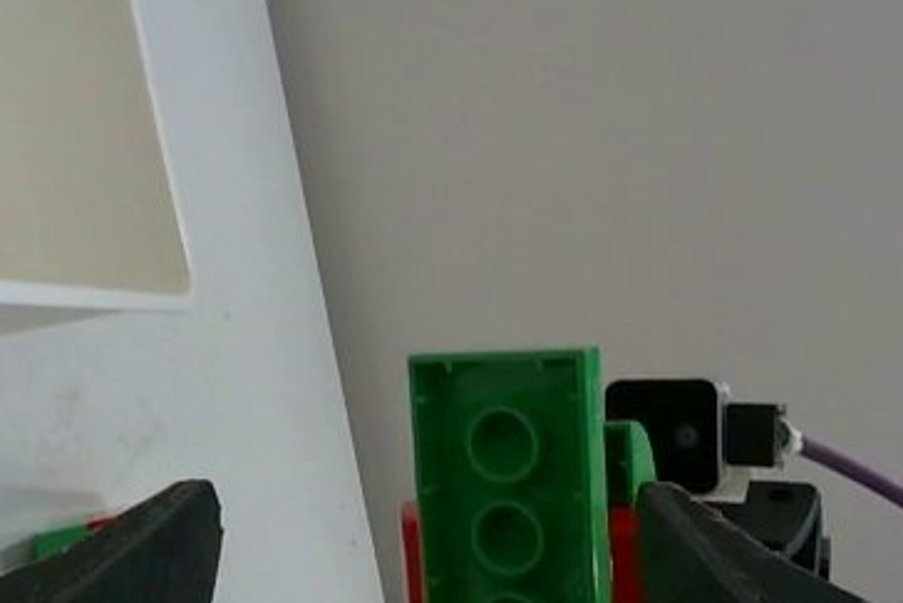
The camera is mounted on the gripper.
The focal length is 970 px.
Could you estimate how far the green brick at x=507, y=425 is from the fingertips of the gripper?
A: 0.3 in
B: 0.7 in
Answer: B
